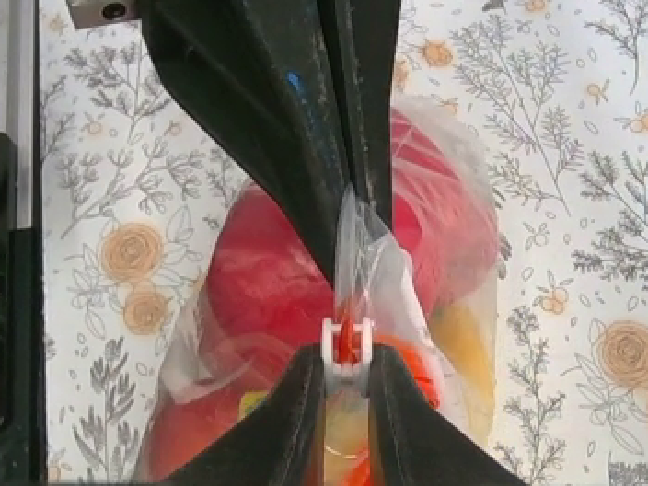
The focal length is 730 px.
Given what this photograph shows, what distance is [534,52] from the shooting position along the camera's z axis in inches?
19.25

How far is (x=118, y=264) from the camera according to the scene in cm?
44.9

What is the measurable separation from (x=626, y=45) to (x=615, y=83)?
0.109 feet

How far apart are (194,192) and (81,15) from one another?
28.8 cm

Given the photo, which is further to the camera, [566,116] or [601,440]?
[566,116]

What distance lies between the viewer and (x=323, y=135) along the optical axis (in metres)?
0.15

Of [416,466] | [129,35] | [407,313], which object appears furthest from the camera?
[129,35]

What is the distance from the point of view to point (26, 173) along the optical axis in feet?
1.59

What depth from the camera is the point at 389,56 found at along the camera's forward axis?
149 mm

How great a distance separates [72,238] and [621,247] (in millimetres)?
337

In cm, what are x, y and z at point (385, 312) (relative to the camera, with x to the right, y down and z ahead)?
(1.3, 1.5, 15.4)

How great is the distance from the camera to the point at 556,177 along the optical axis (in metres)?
0.45

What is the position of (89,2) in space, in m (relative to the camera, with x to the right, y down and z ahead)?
(-0.056, -0.057, 0.177)

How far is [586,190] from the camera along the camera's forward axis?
445 millimetres

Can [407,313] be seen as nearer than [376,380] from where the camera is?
No

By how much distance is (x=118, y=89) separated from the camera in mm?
501

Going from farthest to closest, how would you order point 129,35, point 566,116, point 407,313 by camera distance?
1. point 129,35
2. point 566,116
3. point 407,313

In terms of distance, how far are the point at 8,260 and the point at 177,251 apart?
105mm

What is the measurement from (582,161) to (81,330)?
0.33 meters

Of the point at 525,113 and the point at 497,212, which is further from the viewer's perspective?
the point at 525,113

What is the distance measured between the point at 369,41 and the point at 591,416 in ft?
1.02

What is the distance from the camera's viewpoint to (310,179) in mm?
153

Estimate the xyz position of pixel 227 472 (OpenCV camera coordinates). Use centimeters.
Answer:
(-1.1, 2.6, 8.1)
